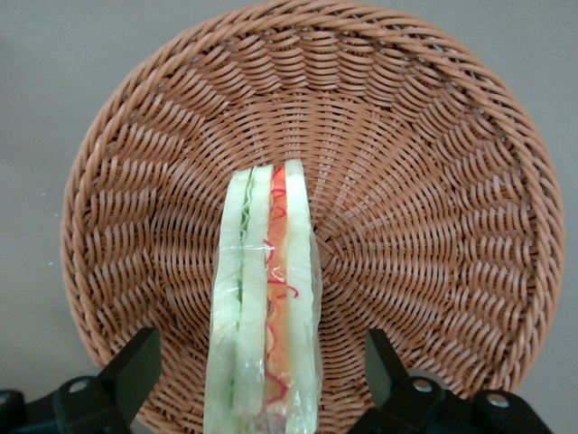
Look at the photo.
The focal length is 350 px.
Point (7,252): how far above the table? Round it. 0 cm
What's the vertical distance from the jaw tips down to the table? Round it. 10 cm
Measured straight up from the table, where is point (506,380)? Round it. 6 cm
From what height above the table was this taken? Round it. 25 cm
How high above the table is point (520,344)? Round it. 6 cm
